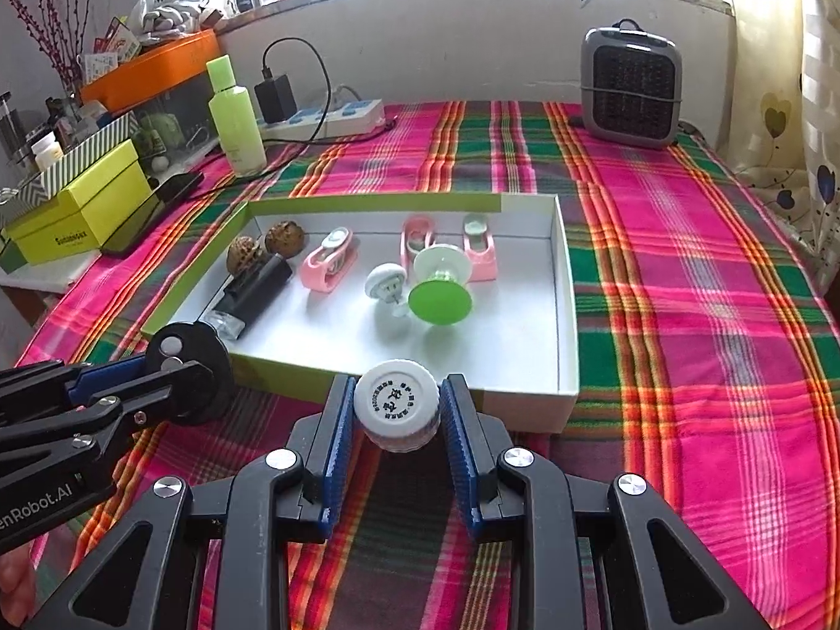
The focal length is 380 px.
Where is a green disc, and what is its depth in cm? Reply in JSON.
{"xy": [440, 301], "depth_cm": 20.0}
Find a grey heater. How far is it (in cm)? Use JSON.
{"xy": [632, 70], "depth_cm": 28.9}
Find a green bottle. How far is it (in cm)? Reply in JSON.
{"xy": [230, 106], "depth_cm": 37.6}
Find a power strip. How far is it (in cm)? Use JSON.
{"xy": [361, 117], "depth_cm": 45.0}
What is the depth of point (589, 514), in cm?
6.1
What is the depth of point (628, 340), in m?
0.180
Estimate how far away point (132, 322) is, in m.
0.268
